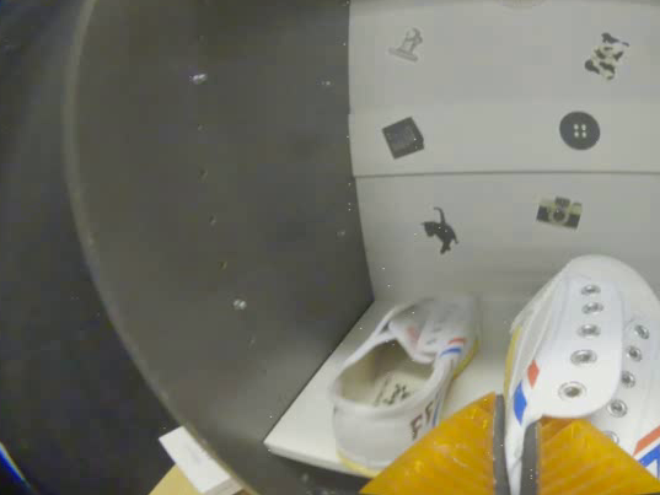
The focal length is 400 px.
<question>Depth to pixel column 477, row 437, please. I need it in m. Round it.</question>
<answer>The camera is 0.11 m from pixel column 477, row 437.</answer>
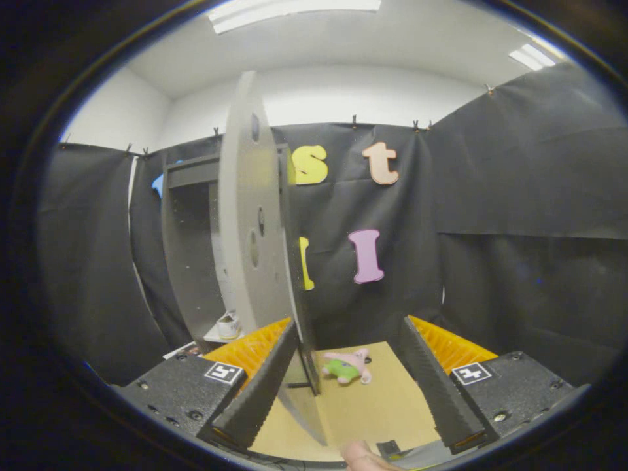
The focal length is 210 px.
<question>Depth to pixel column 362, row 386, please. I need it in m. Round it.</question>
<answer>The camera is 0.62 m from pixel column 362, row 386.</answer>
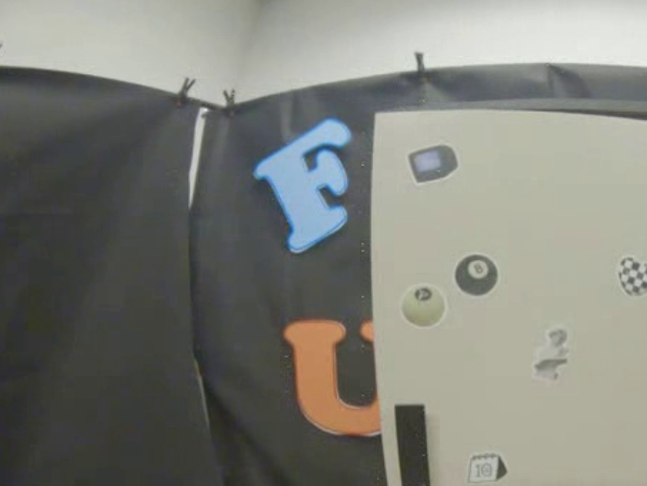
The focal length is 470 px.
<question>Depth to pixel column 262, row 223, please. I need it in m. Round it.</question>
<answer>The camera is 1.32 m from pixel column 262, row 223.</answer>
